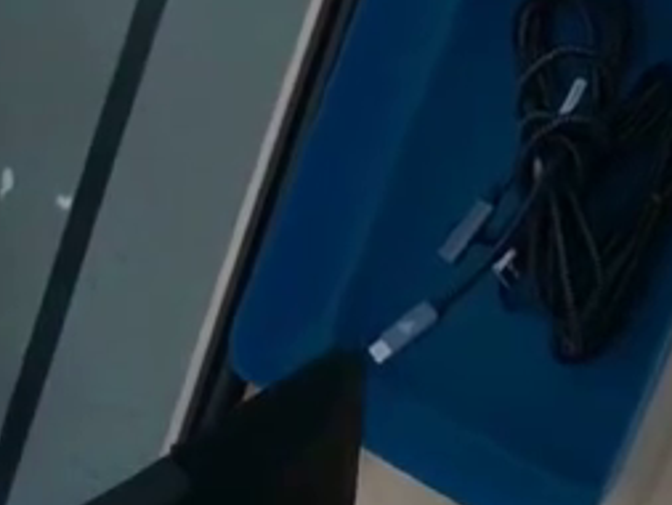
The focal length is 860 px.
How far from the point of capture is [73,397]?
1778 mm

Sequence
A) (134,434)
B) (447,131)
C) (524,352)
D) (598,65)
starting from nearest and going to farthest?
1. (598,65)
2. (524,352)
3. (447,131)
4. (134,434)

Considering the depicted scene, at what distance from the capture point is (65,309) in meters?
1.813

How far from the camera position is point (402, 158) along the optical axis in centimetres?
45.1

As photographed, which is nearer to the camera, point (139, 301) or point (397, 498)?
point (397, 498)

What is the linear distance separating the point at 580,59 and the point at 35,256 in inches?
65.20

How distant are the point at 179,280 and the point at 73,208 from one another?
12.66 inches

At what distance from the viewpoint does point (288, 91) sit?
0.488m

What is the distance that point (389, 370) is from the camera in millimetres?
444

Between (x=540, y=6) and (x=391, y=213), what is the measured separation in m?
0.130

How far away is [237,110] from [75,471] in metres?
0.763

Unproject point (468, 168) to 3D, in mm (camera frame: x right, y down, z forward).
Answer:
(68, -42, 432)

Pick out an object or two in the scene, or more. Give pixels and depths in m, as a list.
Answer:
- blue bin (413, 110): 0.449 m

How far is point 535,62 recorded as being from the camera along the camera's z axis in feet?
1.259

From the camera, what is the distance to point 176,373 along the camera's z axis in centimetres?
164.6

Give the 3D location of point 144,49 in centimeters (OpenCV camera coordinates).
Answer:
(-37.0, -40.3, 178.2)

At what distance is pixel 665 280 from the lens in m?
0.371

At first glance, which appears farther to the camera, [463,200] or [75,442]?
[75,442]
